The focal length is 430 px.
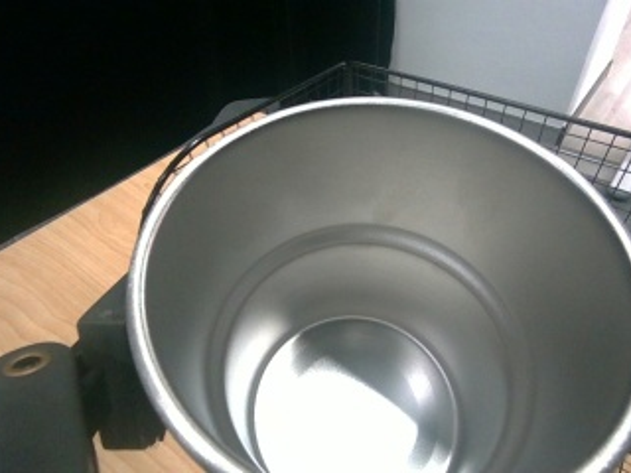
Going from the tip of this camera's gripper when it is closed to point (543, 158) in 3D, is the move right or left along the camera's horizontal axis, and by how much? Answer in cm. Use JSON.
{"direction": "right", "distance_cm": 3.2}

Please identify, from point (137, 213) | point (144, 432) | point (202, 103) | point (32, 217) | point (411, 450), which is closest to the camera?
point (144, 432)

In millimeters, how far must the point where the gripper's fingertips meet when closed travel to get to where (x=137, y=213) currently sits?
408

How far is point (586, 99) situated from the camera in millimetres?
1764

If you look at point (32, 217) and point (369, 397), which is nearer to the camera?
point (369, 397)

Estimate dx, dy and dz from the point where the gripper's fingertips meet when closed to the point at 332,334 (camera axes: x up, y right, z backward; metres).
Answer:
(-0.020, -0.008, -0.005)

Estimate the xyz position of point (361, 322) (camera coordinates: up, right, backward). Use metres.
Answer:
(-0.024, 0.013, -0.119)

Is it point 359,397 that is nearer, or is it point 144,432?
point 144,432

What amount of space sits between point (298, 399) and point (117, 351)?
0.166 ft

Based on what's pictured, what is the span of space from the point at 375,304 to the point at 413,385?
0.023 meters

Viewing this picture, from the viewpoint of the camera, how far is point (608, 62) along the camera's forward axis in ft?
6.208

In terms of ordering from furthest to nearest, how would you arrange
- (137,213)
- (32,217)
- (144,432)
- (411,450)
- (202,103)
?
1. (202,103)
2. (32,217)
3. (137,213)
4. (411,450)
5. (144,432)

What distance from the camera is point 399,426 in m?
0.100

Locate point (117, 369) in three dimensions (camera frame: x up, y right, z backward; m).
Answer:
(-0.021, -0.031, -0.069)

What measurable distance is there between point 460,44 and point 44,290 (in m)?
1.684

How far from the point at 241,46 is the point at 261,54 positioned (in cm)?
7.7

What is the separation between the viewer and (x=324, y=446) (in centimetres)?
9.8

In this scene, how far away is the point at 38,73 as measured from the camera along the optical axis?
985 mm

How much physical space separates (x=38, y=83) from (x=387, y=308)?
115.4cm

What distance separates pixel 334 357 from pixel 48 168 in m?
1.198

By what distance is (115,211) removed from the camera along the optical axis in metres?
0.471

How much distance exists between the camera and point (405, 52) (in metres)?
1.766

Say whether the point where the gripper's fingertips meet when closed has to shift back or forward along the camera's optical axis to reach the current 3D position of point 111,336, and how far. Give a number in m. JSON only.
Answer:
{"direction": "back", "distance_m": 0.046}

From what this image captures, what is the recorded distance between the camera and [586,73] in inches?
61.23

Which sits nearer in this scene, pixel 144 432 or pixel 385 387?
pixel 144 432

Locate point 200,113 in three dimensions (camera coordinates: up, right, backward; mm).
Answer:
(408, -381, -1429)

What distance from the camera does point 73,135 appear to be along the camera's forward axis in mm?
1109
